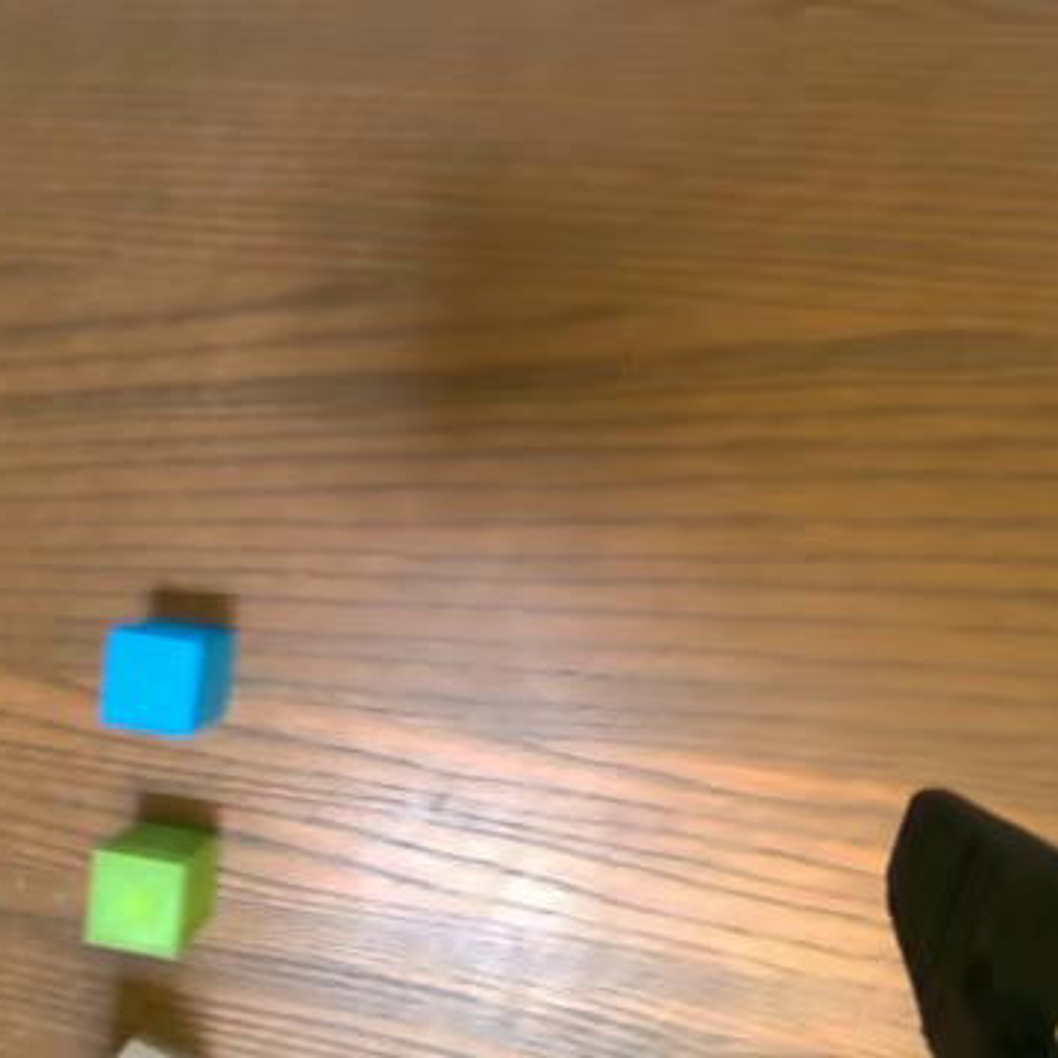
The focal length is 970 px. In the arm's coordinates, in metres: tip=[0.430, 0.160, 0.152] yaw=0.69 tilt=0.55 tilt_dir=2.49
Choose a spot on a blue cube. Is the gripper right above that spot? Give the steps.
Blue cube: at (163, 674)
Where the gripper would land: (515, 672)
Offset right in the image ≈ -0.092 m
Offset up in the image ≈ -0.002 m
Image right, in the arm's axes = (cos(yaw), sin(yaw)) = (cos(0.69), sin(0.69)) = (0.771, 0.637)
Image up, in the arm's axes = (-sin(yaw), cos(yaw)) = (-0.637, 0.771)
Move = offset right × image right + offset up × image up = -0.092 × (0.771, 0.637) + (-0.002) × (-0.637, 0.771) = (-0.070, -0.060) m
New position = tip + move = (0.430, 0.160) + (-0.070, -0.060) = (0.360, 0.100) m
Length of the move = √((-0.070)² + (-0.060)²) = 0.092 m
Lined up (within 0.02 m)? 0.092 ≥ 0.02, so no
